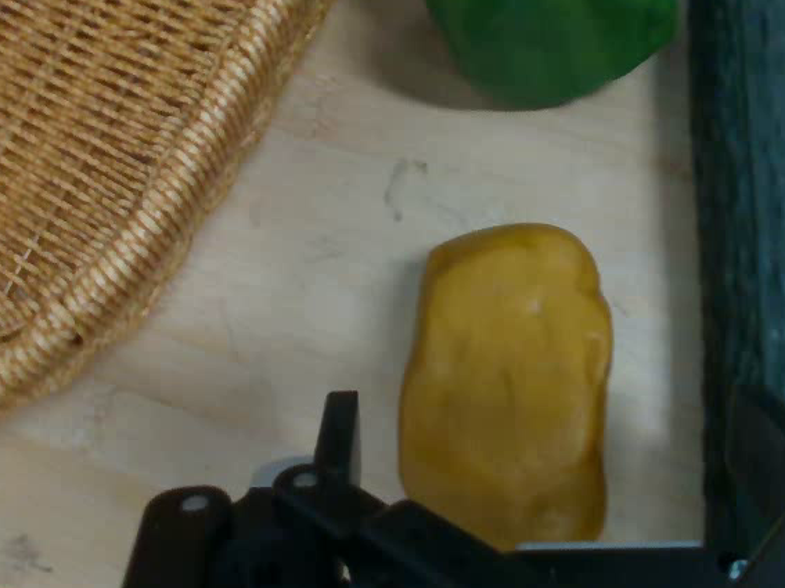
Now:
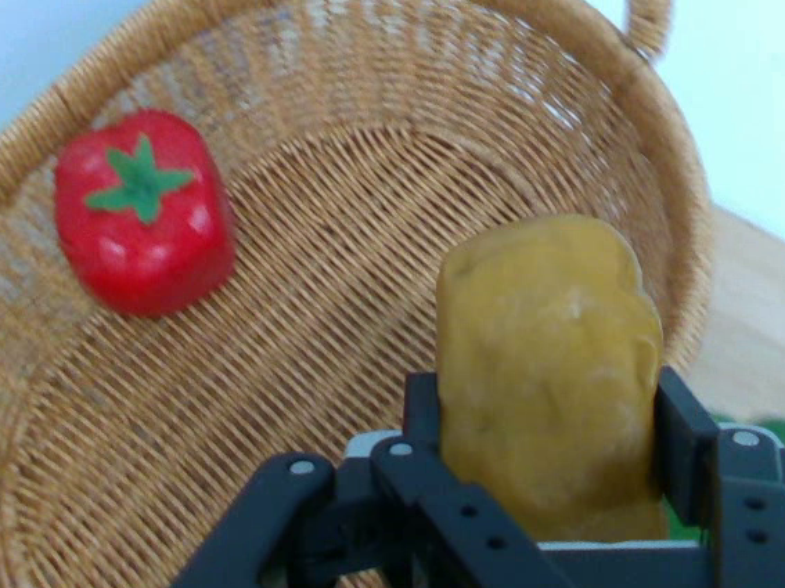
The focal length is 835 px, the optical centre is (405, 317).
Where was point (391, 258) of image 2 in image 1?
out of view
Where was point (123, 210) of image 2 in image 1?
out of view
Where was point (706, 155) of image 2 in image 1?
out of view
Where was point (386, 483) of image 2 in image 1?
on the gripper
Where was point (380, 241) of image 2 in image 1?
out of view
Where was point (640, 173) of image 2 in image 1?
out of view
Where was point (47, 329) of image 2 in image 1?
out of view
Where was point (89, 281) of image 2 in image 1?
out of view
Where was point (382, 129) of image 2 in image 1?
out of view
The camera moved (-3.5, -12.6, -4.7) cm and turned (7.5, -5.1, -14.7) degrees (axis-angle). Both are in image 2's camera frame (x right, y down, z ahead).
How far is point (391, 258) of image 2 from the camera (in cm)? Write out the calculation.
Same point in image 1: out of view, so can't triangulate
Depth ~ 38.1 cm
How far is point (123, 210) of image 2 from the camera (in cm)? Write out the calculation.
Same point in image 1: out of view, so can't triangulate
Depth ~ 34.0 cm
